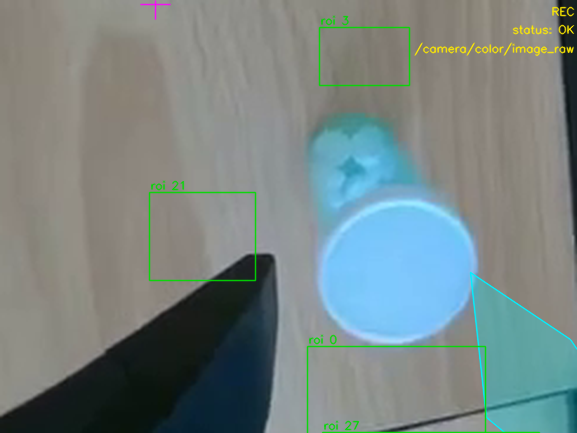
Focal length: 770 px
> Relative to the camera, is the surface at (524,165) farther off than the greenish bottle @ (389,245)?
Yes.
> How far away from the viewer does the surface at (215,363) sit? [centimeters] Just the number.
7.9
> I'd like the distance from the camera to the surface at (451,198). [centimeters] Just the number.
18.0
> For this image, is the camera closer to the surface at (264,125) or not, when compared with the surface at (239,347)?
No.
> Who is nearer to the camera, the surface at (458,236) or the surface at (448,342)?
surface at (458,236)
